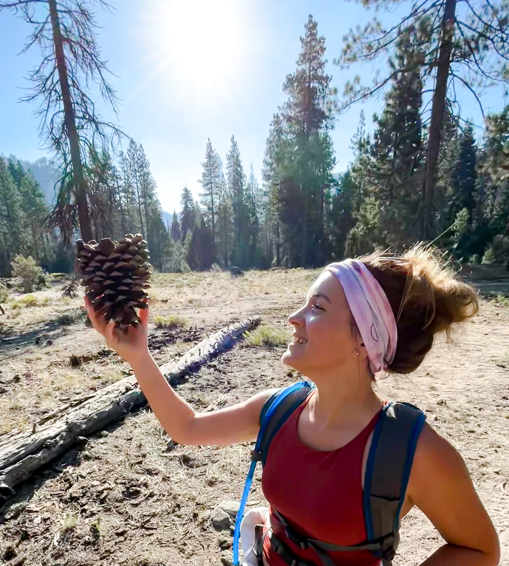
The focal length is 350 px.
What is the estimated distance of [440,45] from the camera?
38.2 ft

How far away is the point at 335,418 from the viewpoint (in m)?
1.28

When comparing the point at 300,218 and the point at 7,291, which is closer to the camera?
the point at 7,291

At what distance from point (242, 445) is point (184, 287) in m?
15.9

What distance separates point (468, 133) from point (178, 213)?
72.4 metres

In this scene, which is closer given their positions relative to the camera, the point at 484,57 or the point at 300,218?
the point at 484,57

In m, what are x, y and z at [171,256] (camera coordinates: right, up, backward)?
(-12.58, 3.97, -52.25)

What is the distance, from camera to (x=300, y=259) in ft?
113

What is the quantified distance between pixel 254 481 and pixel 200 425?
1.93 meters

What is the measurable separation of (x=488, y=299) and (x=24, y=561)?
11304mm

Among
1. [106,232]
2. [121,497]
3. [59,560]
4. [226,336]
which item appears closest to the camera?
[59,560]

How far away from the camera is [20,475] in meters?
2.87

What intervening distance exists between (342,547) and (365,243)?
23.2 metres

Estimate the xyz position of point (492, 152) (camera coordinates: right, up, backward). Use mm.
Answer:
(8283, 4549, -12008)

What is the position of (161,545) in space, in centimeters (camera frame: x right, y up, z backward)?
(-65, -184, -241)

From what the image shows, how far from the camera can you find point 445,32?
446 inches

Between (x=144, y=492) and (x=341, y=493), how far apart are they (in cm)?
242

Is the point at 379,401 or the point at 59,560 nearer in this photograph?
the point at 379,401

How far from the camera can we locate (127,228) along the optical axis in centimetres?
4278

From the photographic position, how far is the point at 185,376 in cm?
532

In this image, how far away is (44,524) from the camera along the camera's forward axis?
2.54 meters

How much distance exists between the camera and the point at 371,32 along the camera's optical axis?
11.6 m

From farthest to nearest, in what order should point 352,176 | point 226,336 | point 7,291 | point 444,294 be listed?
1. point 352,176
2. point 7,291
3. point 226,336
4. point 444,294
